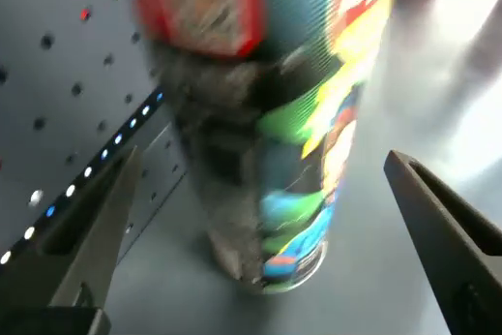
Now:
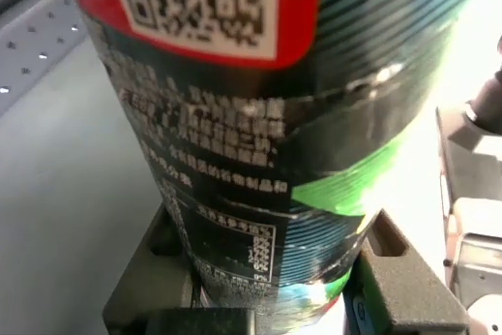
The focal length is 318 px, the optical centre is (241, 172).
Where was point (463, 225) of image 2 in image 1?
out of view
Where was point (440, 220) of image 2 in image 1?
out of view
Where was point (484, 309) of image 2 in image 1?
out of view
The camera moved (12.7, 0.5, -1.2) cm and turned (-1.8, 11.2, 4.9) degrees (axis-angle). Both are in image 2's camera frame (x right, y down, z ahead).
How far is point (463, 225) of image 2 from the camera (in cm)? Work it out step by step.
Same point in image 1: out of view, so can't triangulate
Estimated depth ≈ 35.1 cm
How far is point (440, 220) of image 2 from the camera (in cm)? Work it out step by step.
Same point in image 1: out of view, so can't triangulate
Estimated depth ≈ 38.0 cm
